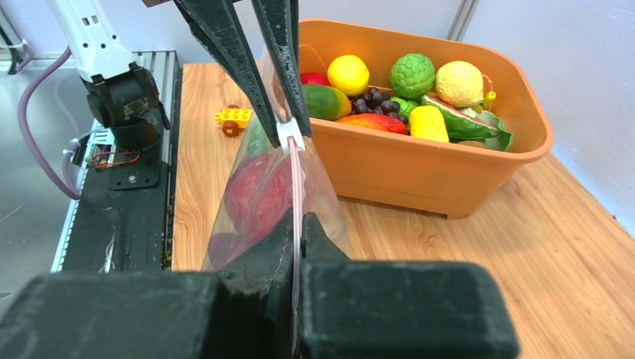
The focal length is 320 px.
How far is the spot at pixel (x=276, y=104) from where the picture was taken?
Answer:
13.5 cm
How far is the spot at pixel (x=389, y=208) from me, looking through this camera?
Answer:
50.9 cm
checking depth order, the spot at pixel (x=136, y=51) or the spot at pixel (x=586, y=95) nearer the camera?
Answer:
the spot at pixel (x=586, y=95)
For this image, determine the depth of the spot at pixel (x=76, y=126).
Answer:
56.0 cm
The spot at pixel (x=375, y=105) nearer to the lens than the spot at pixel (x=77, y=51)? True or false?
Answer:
false
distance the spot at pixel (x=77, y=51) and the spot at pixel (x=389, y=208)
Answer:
47.1 cm
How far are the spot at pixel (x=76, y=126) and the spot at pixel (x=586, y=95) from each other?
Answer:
91.6 cm
